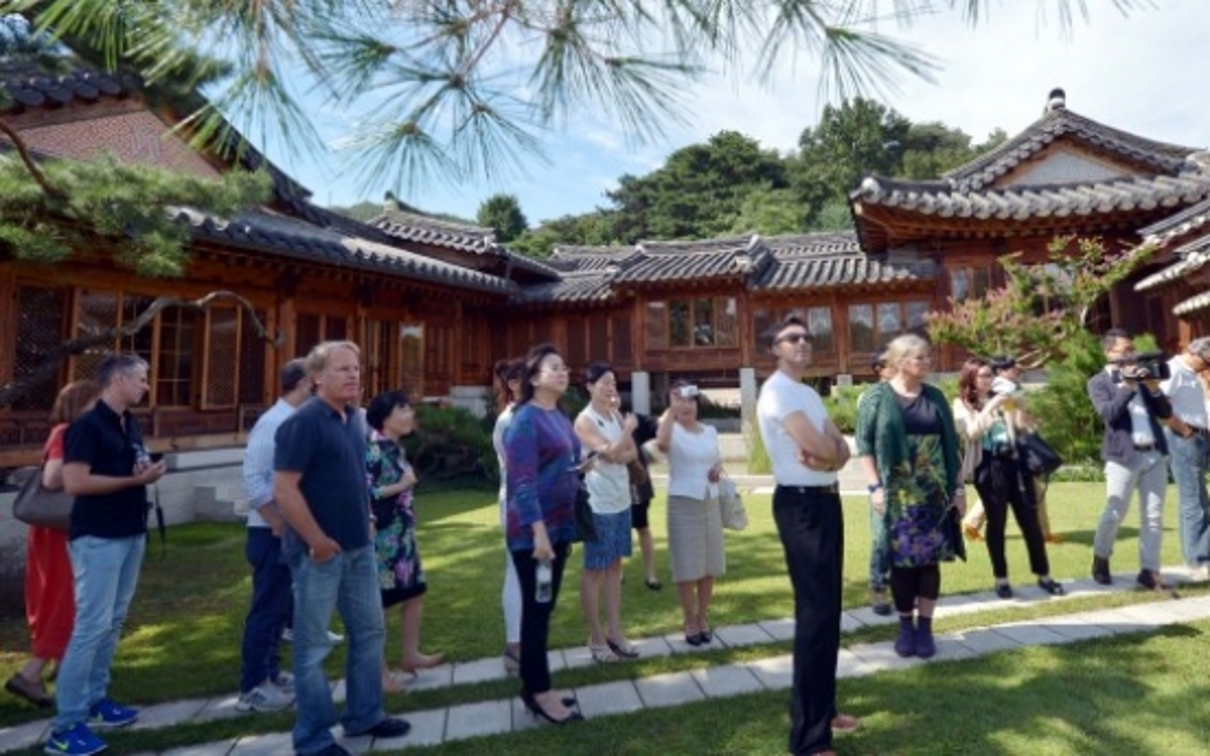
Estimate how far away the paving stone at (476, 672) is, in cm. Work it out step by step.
Opposite edges: (453, 675), (504, 667)
Physical size ≈ 31.4 cm
Size in the image = sqrt((504 - 453)^2 + (675 - 667)^2) = 52 px
Focal length ≈ 630 px
Distance from the camera = focal length * physical size / size in the image = 630 * 31.4 / 52 = 380.4 cm
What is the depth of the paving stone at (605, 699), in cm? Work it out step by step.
Opposite edges: (580, 703), (638, 695)
Physical size ≈ 31.1 cm
Size in the image = sqrt((638 - 580)^2 + (703 - 695)^2) = 59 px
Distance from the camera = focal length * physical size / size in the image = 630 * 31.1 / 59 = 332.1 cm
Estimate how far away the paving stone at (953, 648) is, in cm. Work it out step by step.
Opposite edges: (932, 657), (975, 649)
Physical size ≈ 26.5 cm
Size in the image = sqrt((975 - 932)^2 + (657 - 649)^2) = 44 px
Distance from the camera = focal length * physical size / size in the image = 630 * 26.5 / 44 = 379.4 cm
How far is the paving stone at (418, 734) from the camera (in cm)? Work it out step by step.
Opposite edges: (372, 742), (444, 734)
Physical size ≈ 34.8 cm
Size in the image = sqrt((444 - 372)^2 + (742 - 734)^2) = 72 px
Distance from the camera = focal length * physical size / size in the image = 630 * 34.8 / 72 = 304.5 cm
